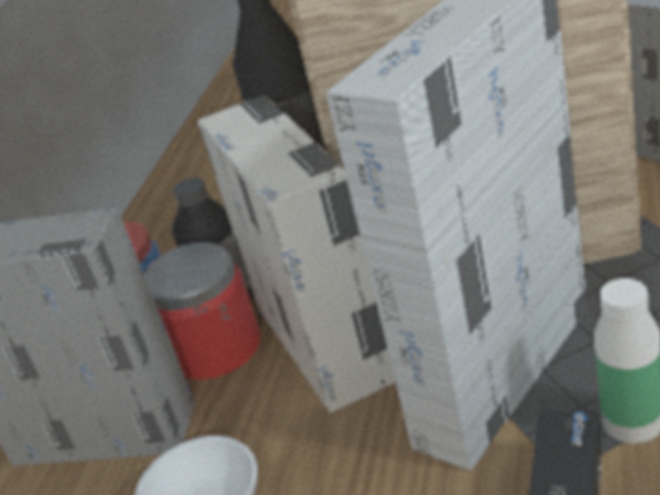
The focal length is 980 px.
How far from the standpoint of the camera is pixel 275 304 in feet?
2.782

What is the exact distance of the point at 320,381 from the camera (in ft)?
2.601

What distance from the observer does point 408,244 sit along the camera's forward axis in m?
0.624

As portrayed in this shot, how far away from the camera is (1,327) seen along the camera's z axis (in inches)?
29.59

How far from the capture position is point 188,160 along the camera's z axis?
49.12 inches

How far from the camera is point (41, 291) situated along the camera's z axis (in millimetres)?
726

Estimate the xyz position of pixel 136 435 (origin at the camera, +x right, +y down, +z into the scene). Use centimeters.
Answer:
(-15.8, 15.3, 80.5)

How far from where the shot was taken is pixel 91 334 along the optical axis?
74.6 cm

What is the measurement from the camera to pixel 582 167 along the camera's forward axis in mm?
845

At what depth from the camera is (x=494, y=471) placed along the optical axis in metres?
0.725
